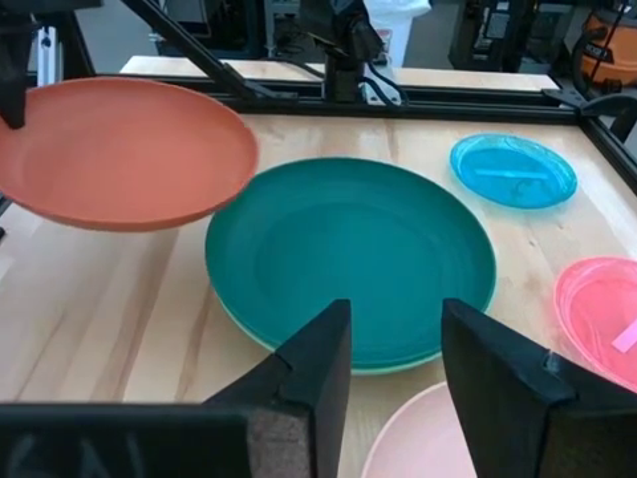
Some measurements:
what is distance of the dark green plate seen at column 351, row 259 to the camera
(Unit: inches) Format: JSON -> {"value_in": 15.4}
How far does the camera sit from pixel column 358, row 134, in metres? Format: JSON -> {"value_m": 0.574}
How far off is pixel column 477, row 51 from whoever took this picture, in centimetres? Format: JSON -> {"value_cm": 259.1}
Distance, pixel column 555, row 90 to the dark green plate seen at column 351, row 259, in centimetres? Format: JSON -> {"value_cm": 49.8}
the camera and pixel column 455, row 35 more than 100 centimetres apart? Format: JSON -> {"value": true}
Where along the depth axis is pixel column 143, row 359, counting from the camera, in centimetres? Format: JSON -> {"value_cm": 33.3}
